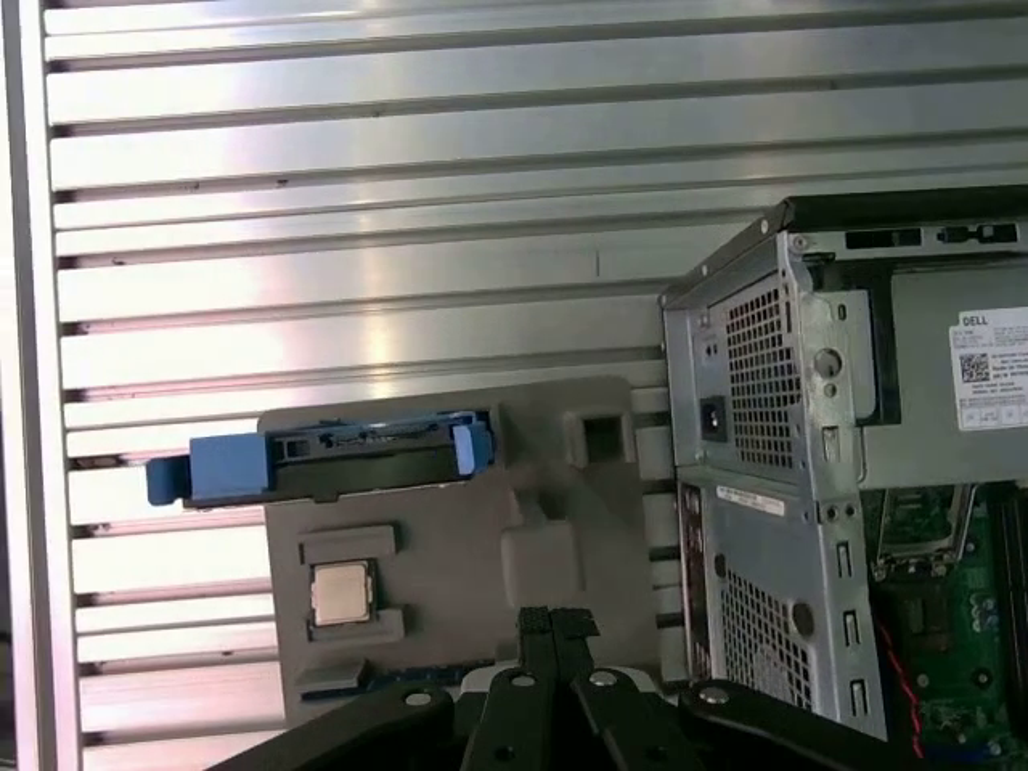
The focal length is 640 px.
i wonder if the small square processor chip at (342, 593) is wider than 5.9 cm No.
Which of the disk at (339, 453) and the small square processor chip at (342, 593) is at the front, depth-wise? The disk.
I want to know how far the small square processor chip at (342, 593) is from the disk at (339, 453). 16.5 cm.
